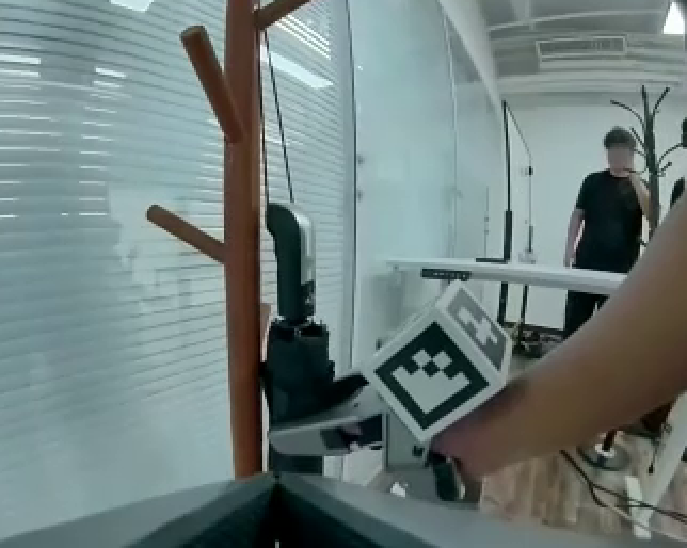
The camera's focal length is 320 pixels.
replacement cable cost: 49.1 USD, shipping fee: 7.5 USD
Question: How far does the camera sit from the pole near column 246, row 195?
Answer: Its depth is about 0.261 m.

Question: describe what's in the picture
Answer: An arm with a marker-covered cube at the wrist reaches in beside a folded black umbrella hanging on a reddish-brown wooden coat rack, with a person in a black T-shirt standing in the background.

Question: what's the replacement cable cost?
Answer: 49.1 USD

Question: Could you work out the distance between the umbrella near column 291, row 333 and the pole near column 246, row 195?
Answer: Looks like 0.124 m.

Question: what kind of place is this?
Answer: indoor office or lab space

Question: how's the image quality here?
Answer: a bit soft, with wide-angle distortion

Question: How far does the camera sit from the umbrella near column 291, row 333?
Answer: The camera is 0.265 m from the umbrella near column 291, row 333.

